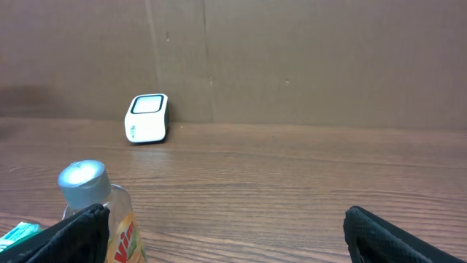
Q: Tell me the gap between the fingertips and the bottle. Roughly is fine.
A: 12 cm
